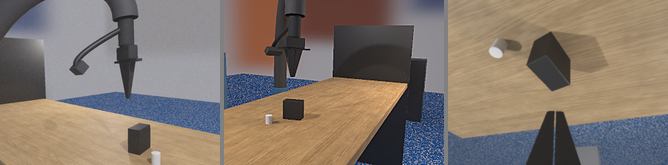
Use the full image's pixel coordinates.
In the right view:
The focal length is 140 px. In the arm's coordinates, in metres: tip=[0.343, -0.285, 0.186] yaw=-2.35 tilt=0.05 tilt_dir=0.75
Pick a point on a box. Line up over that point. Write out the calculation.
Box: pixel (550, 62)
Going straight down, the gripper lands at: (561, 37)
Offset right in the image ≈ -0.011 m
Offset up in the image ≈ -0.001 m
Image right, in the arm's axes = (cos(yaw), sin(yaw)) = (cos(-2.35), sin(-2.35)) = (-0.703, -0.711)
Image up, in the arm's axes = (-sin(yaw), cos(yaw)) = (0.711, -0.703)
Move = offset right × image right + offset up × image up = -0.011 × (-0.703, -0.711) + (-0.001) × (0.711, -0.703) = (0.007, 0.009) m
Goal = tip + move = (0.343, -0.285) + (0.007, 0.009) = (0.350, -0.276) m
Distance to move = √(0.007² + 0.009²) = 0.011 m
Already lined up (within 0.02 m)? 0.011 < 0.02, so yes
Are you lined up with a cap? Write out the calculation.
Cap: pixel (498, 48)
Going straight down, the gripper lands at: (561, 37)
Offset right in the image ≈ -0.096 m
Offset up in the image ≈ -0.010 m
Image right, in the arm's axes = (cos(yaw), sin(yaw)) = (cos(-2.35), sin(-2.35)) = (-0.703, -0.711)
Image up, in the arm's axes = (-sin(yaw), cos(yaw)) = (0.711, -0.703)
Move = offset right × image right + offset up × image up = -0.096 × (-0.703, -0.711) + (-0.010) × (0.711, -0.703) = (0.060, 0.075) m
Goal = tip + move = (0.343, -0.285) + (0.060, 0.075) = (0.403, -0.210) m
Distance to move = √(0.060² + 0.075²) = 0.096 m
Lined up (within 0.02 m)? 0.096 ≥ 0.02, so no
